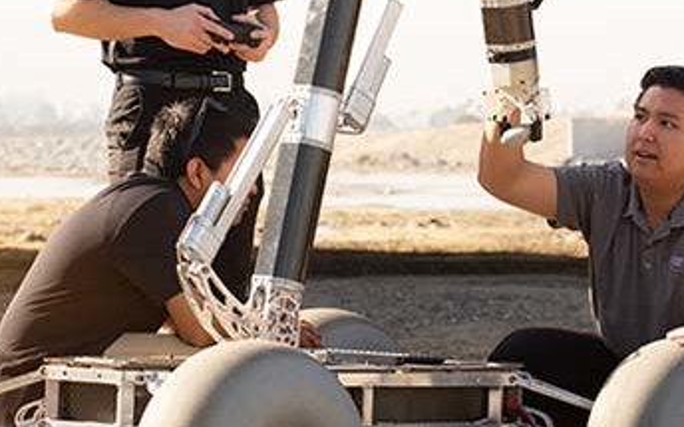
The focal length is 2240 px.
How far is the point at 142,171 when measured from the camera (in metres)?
5.58

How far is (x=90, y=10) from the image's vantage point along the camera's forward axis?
5.71 metres

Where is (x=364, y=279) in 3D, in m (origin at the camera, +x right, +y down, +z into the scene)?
(0.14, 0.40, 13.69)

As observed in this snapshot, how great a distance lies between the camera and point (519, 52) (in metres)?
5.51

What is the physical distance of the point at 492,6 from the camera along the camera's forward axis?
5455 mm

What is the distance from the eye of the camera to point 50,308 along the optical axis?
18.2 feet

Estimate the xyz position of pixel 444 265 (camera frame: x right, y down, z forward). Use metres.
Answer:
(0.66, 0.34, 14.55)

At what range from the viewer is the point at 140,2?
19.2 ft

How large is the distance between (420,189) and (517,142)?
27.7m

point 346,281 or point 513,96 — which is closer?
point 513,96

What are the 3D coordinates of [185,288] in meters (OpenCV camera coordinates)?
(-0.36, 0.17, 5.18)

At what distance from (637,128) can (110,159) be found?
1.40m

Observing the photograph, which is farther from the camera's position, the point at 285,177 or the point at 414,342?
the point at 414,342

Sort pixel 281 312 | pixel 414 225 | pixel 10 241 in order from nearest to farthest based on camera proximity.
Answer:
pixel 281 312
pixel 10 241
pixel 414 225

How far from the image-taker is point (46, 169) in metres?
45.3

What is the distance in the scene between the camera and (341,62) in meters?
5.18

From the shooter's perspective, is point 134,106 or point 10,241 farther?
point 10,241

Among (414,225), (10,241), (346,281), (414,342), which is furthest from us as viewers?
(414,225)

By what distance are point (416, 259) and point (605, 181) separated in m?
8.60

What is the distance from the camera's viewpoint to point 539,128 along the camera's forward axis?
5.65 meters

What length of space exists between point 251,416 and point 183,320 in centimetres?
73

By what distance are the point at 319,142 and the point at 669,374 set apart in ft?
3.31

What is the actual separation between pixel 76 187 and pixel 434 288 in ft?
76.3
